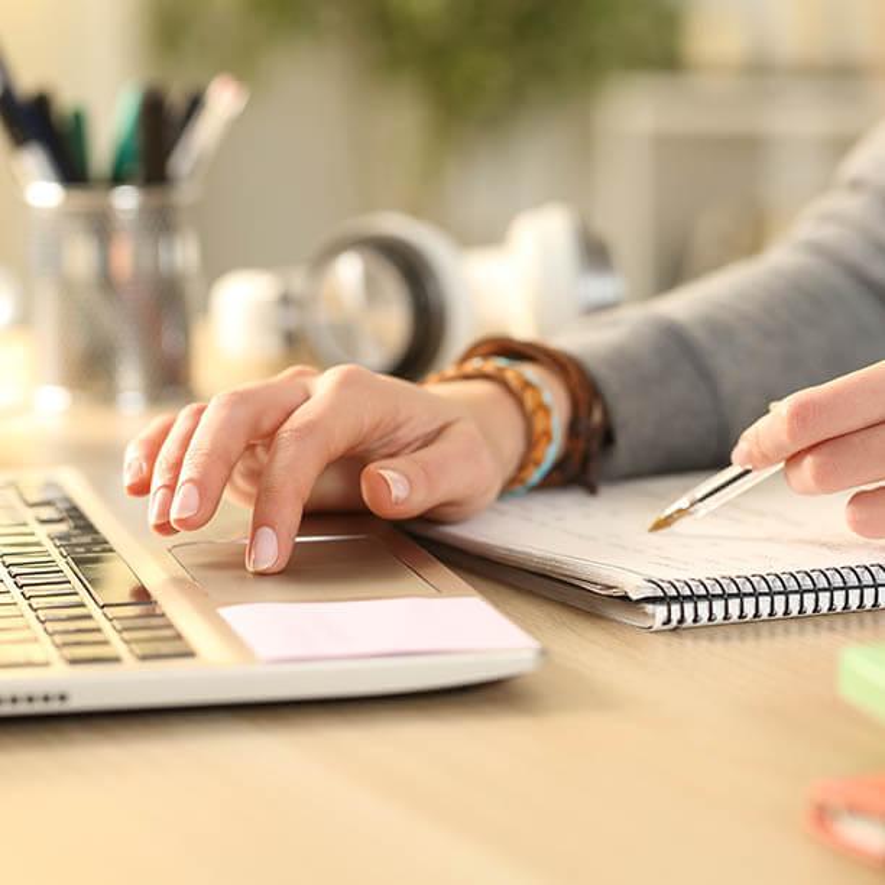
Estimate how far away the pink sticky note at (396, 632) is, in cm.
83.4
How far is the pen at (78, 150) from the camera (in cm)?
134.7
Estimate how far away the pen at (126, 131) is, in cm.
135.0
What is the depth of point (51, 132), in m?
1.333
